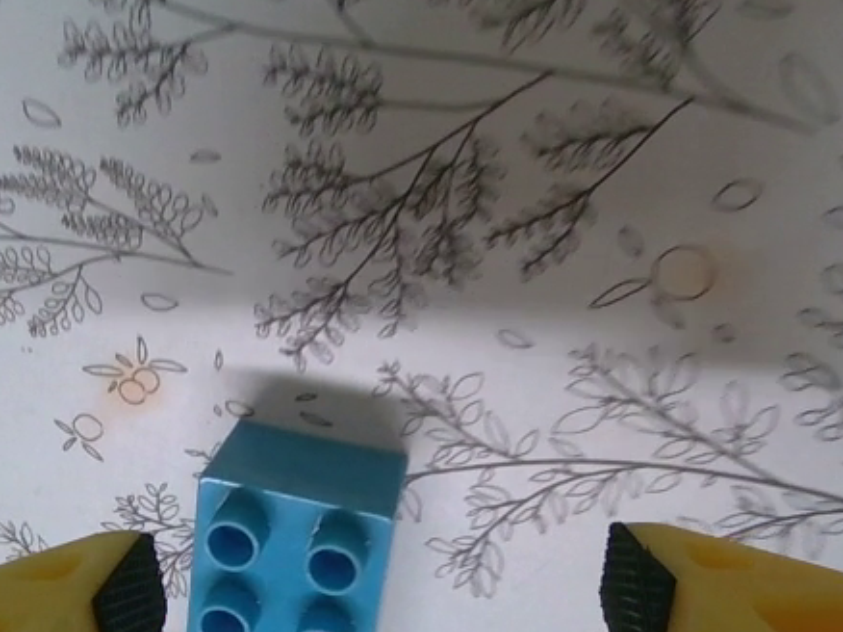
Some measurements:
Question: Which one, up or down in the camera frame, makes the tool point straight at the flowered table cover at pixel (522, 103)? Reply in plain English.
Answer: To line up on the flowered table cover, the camera view shows the gripper should go up.

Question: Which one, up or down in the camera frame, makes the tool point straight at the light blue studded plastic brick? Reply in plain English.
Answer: To line up on the light blue studded plastic brick, the camera view shows the gripper should go down.

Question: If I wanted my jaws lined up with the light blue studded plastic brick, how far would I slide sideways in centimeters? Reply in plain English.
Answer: The off-center distance of the light blue studded plastic brick from the gripper centerline is 1.4 cm left.

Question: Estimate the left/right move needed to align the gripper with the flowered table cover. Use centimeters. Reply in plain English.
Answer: Laterally, the flowered table cover lies away from the gripper tips by 2.1 cm right.

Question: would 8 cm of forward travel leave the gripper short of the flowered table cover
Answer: No.

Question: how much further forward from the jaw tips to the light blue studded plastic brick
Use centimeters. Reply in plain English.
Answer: The light blue studded plastic brick lies ahead of the gripper tips, along the gripper axis, by 1.8 cm.

